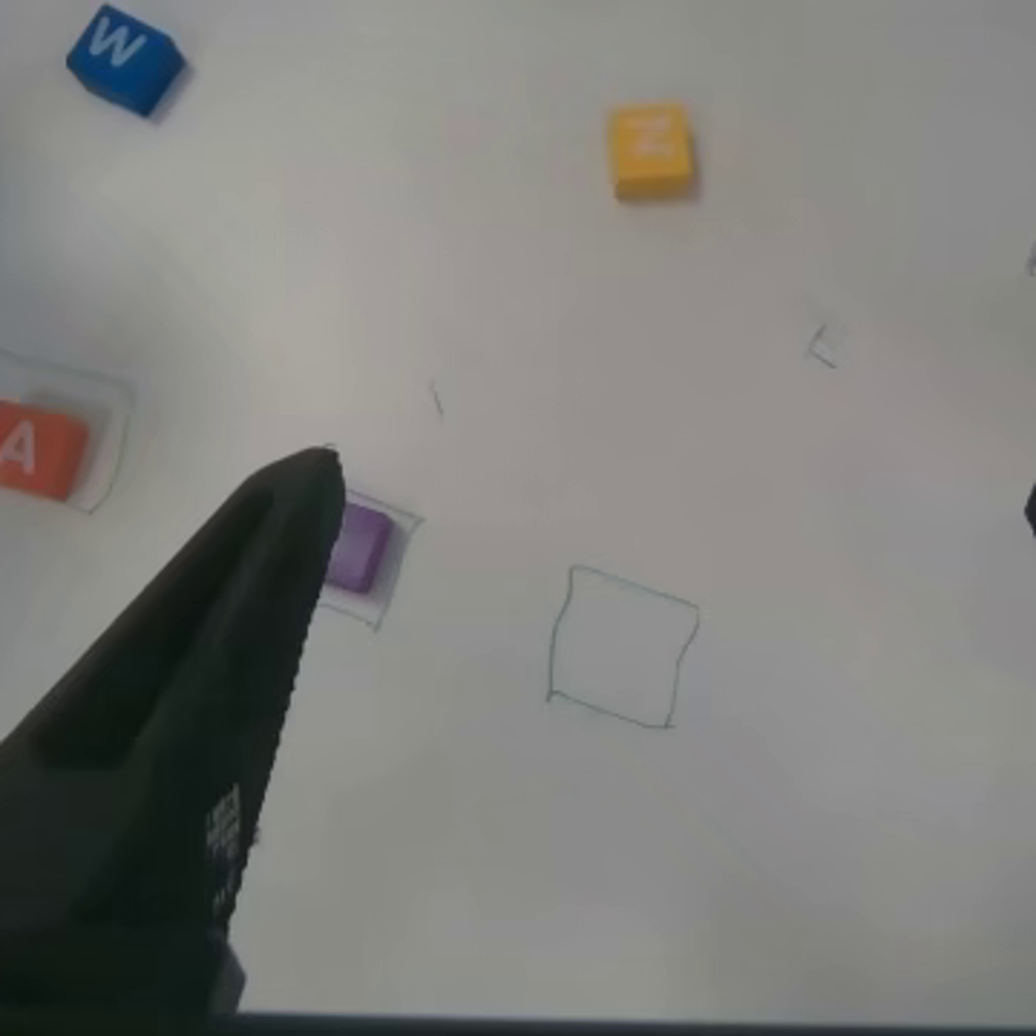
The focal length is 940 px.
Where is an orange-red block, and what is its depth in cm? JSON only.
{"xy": [33, 441], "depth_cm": 32.8}
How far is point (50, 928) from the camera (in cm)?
7.0
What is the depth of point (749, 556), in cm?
34.8
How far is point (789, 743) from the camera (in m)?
0.339
